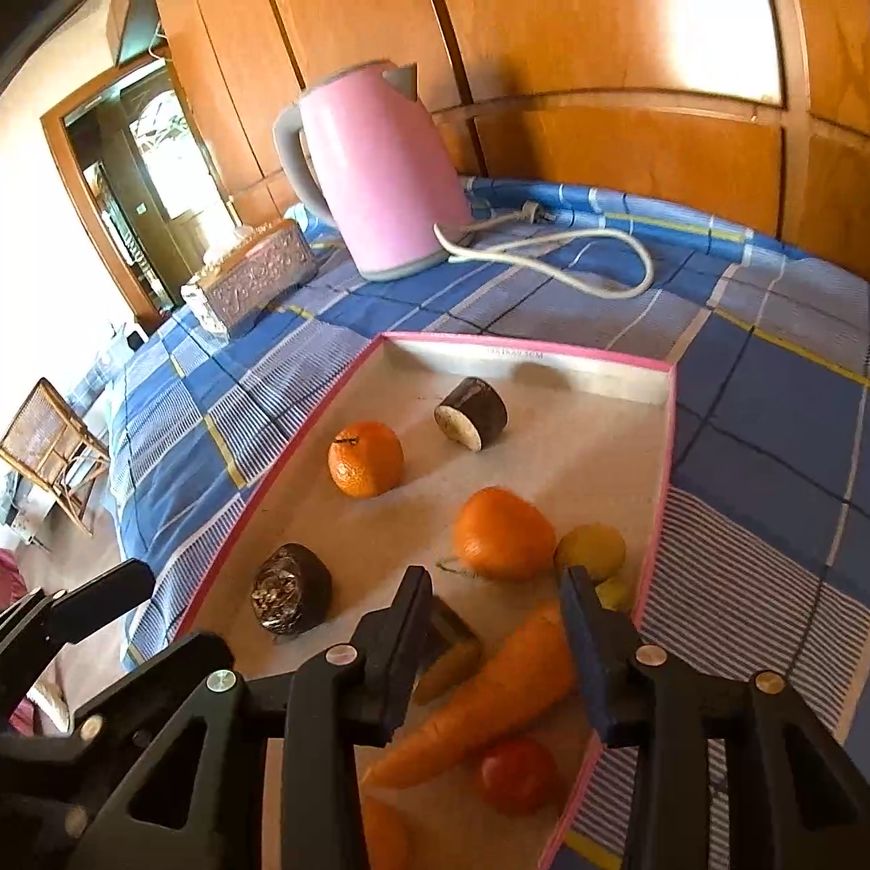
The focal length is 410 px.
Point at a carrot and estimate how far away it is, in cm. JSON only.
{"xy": [531, 672], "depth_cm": 12.4}
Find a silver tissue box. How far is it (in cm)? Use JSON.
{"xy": [227, 294], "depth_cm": 39.6}
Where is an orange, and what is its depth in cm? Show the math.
Location: (364, 451)
Edges: (354, 424), (377, 495)
Apparent span = √((377 - 354)² + (495 - 424)²) = 75 px
Real span ≈ 3.7 cm
Distance from the camera = focal length · real span / apparent span = 410 · 3.7 / 75 = 20.2 cm
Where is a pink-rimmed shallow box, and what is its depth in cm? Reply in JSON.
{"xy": [583, 445], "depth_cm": 20.7}
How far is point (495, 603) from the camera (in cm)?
16.5
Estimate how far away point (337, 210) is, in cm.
34.9
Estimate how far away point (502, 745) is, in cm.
11.4
